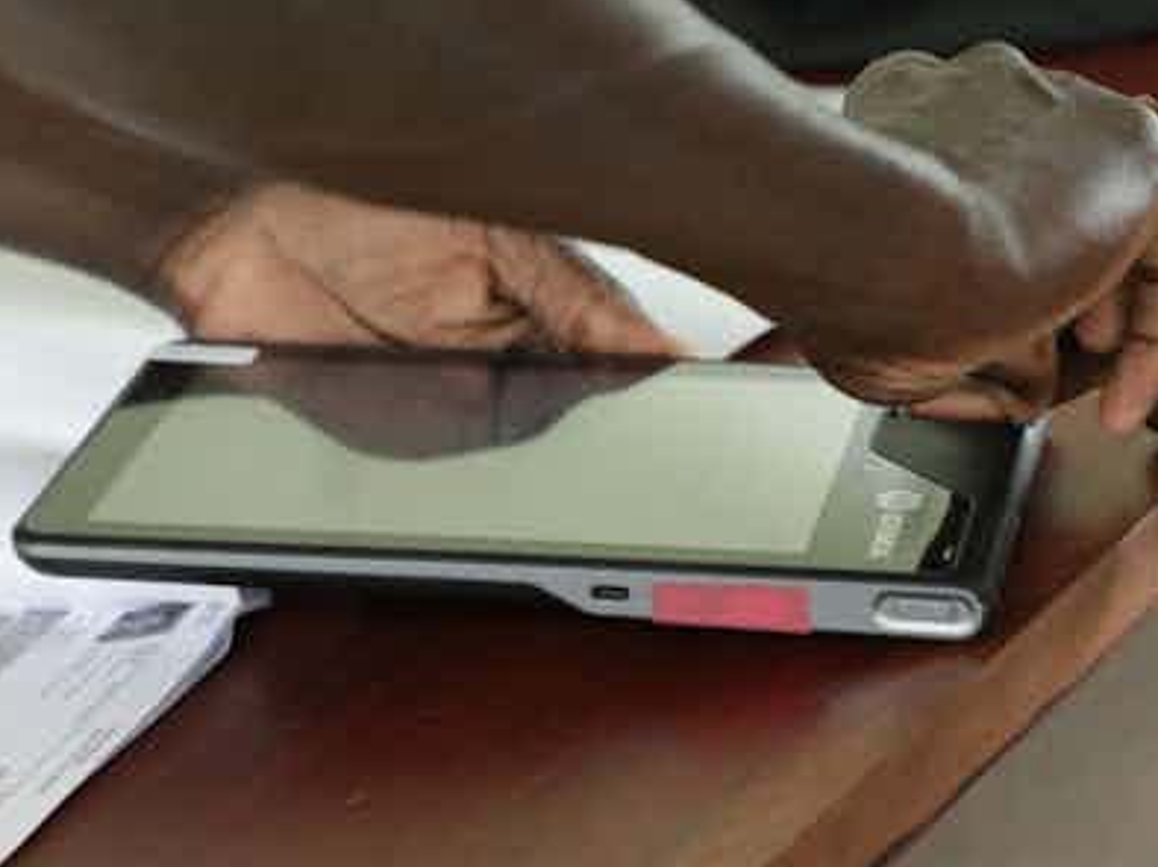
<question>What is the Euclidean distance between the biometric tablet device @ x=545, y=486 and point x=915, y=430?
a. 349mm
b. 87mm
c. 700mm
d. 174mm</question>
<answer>b. 87mm</answer>
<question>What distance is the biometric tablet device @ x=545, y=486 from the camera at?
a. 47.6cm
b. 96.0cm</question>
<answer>b. 96.0cm</answer>
